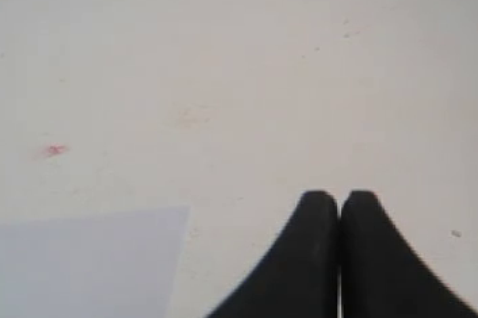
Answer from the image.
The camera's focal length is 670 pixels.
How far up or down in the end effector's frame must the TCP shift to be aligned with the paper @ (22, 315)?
Down by 5.7 inches
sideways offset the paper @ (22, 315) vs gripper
Left by 5.9 inches
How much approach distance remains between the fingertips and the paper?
~6.8 inches
